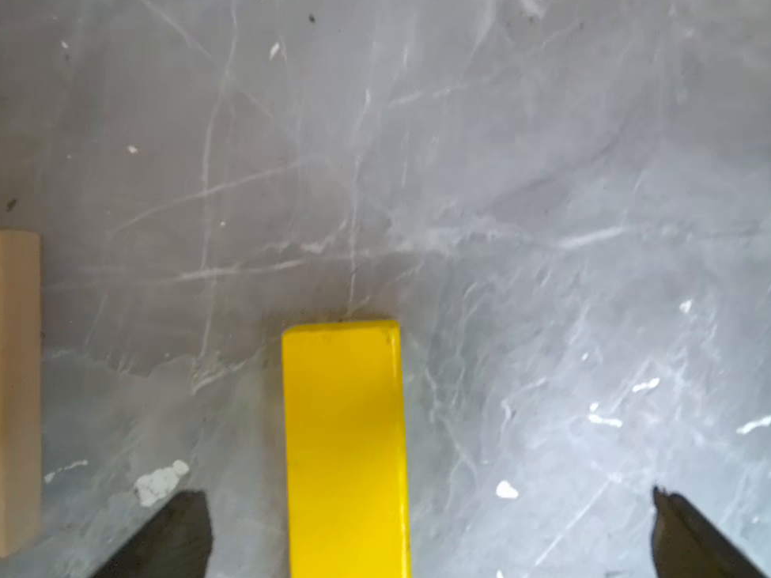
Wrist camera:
For alignment with the yellow block at column 342, row 361, the direction of travel is left.
Looking through the camera, the yellow block at column 342, row 361 is about 13 cm away.
